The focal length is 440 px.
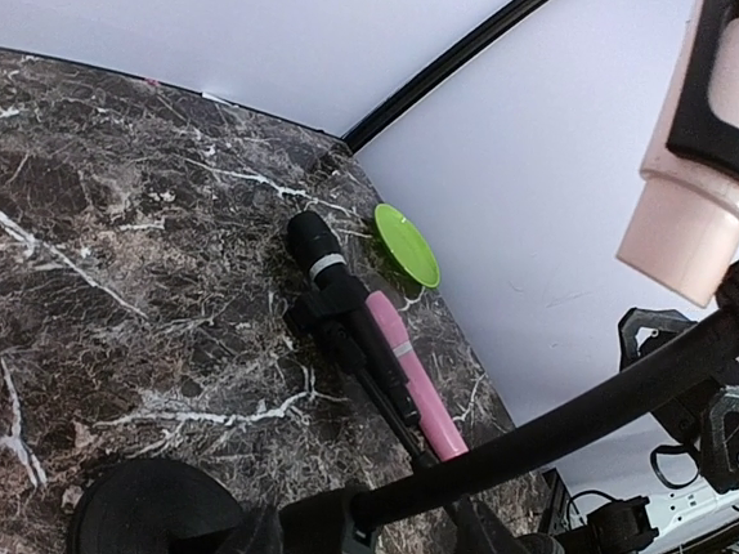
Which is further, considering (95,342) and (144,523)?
(95,342)

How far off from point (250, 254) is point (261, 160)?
0.545 ft

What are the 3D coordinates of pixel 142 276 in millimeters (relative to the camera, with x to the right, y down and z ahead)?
(-162, -1, 286)

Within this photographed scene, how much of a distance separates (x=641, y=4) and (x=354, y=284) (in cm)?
71.4

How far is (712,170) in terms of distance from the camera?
0.06m

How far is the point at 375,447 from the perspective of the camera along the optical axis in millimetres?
378

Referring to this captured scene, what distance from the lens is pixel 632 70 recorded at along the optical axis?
0.60 meters

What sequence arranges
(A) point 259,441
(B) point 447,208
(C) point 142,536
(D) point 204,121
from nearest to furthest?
1. (C) point 142,536
2. (A) point 259,441
3. (D) point 204,121
4. (B) point 447,208

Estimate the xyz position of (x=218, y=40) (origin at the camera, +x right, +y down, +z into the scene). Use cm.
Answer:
(-17.8, -28.3, 45.3)

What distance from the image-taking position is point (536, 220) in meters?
0.71

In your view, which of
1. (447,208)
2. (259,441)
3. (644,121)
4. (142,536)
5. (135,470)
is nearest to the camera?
(142,536)

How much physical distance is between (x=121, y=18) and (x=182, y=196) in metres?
0.21

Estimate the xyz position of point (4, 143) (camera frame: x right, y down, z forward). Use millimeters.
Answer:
(-263, -100, 233)

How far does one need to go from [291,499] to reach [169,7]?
476 millimetres

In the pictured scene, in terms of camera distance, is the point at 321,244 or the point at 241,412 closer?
the point at 241,412

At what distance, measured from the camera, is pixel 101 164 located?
0.30m

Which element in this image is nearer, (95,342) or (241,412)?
(95,342)

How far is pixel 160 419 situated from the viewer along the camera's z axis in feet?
0.78

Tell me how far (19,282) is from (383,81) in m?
0.66

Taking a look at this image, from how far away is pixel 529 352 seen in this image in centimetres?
72.2

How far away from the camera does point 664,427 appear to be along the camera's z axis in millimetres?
242

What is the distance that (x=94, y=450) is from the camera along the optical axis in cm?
19.4

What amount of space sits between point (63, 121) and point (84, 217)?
10.3 cm
